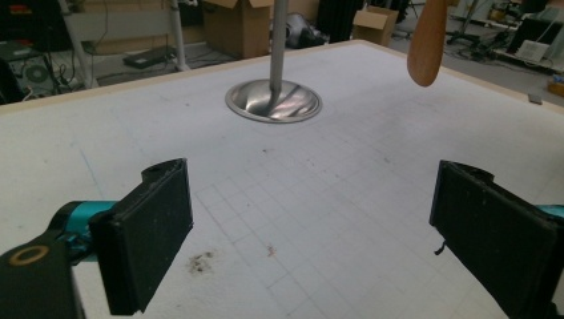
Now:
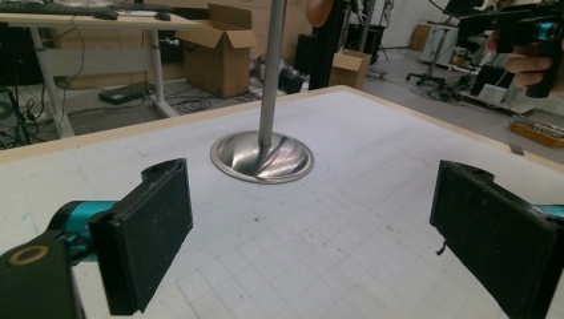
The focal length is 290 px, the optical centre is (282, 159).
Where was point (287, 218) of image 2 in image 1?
[293, 150]
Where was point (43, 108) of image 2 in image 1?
[74, 73]
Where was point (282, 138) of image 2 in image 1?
[295, 87]
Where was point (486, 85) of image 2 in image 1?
[525, 42]
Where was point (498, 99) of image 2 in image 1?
[538, 56]
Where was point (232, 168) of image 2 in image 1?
[245, 110]
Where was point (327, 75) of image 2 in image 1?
[348, 33]
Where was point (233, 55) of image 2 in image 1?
[252, 15]
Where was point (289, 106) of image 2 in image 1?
[303, 58]
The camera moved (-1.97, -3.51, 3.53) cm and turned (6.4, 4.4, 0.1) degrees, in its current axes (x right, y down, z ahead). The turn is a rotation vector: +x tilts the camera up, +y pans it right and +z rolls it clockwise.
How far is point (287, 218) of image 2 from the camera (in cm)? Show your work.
In image 1: (293, 150)
Lens distortion: small
With the camera's turn undone = (293, 150) rotated by (-6.4, -4.4, -0.1) degrees = (271, 182)
Parallax in y = 182 - 218 = -36 px
Pixels from centre = 182 - 159 = 23 px
Depth = (focal length · move down - pixels from centre · move ahead) / parallax = (290 · (-3.51) - 23 · 3.53) / (-36) = (-1017.9 - 81.19) / (-36) = -1099.09 / (-36) = 30.5 cm
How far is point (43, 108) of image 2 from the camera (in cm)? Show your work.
In image 1: (74, 73)
Lens distortion: small
With the camera's turn undone = (74, 73) rotated by (-6.4, -4.4, -0.1) degrees = (45, 104)
Parallax in y = 104 - 108 = -4 px, too small to triangulate
Depth by eye ≈ 172.3 cm
